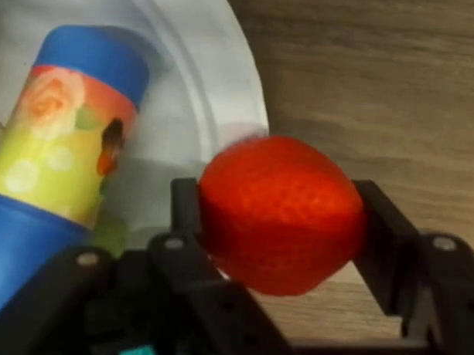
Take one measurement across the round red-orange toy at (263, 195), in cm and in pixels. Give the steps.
True size ~ 4.5 cm
Edges: (228, 148), (326, 279)
Apparent size = sqrt((326 - 228)**2 + (279 - 148)**2) = 164 px
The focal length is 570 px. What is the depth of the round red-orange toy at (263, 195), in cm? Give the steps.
Distance = focal length * true size / apparent size = 570 * 4.5 / 164 = 15.6 cm
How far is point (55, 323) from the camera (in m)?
0.097
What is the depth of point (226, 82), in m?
0.160
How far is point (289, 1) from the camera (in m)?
0.170
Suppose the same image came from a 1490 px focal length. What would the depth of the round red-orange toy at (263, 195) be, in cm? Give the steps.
Distance = focal length * true size / apparent size = 1490 * 4.5 / 164 = 40.9 cm
